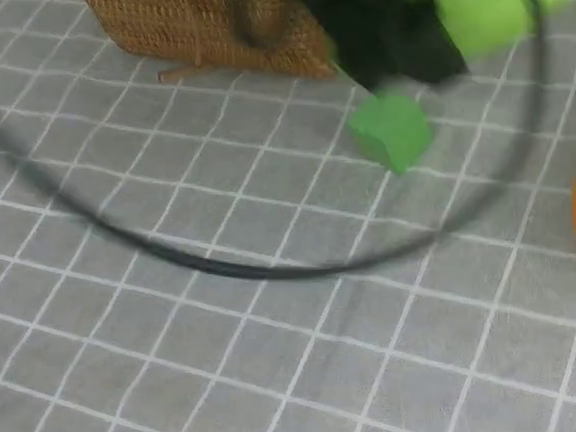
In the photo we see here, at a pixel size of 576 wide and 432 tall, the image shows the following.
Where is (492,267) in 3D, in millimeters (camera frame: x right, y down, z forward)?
(113, 29, 500)

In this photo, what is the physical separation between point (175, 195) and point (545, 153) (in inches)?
9.73

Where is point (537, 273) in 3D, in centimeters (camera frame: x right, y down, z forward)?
(13.4, 3.2, 48.6)

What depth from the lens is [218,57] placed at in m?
0.660

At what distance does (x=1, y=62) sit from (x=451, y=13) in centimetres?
48.9

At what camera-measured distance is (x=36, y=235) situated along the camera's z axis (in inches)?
25.95

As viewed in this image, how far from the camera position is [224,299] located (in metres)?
0.561

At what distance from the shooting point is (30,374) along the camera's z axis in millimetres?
590

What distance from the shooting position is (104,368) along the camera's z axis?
0.569 m

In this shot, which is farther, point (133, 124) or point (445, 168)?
point (133, 124)

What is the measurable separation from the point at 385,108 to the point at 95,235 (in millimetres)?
220

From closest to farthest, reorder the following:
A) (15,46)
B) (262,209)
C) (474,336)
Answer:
(474,336)
(262,209)
(15,46)

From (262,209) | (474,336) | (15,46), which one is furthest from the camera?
(15,46)

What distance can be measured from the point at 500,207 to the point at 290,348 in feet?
0.474

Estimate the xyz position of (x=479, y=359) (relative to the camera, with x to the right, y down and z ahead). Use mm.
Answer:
(99, 75, 473)

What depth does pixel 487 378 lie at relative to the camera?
0.466m

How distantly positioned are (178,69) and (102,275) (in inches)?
6.93

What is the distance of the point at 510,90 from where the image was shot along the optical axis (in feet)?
1.851

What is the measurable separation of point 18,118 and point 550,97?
414mm

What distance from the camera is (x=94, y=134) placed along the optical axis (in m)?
0.694

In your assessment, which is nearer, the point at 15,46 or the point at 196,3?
the point at 196,3

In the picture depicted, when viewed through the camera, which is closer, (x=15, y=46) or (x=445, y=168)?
(x=445, y=168)

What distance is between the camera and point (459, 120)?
56.7 centimetres
